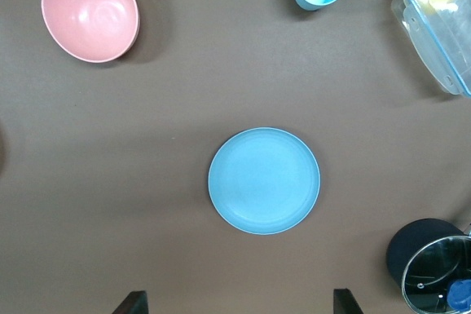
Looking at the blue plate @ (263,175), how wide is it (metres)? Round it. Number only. 0.20
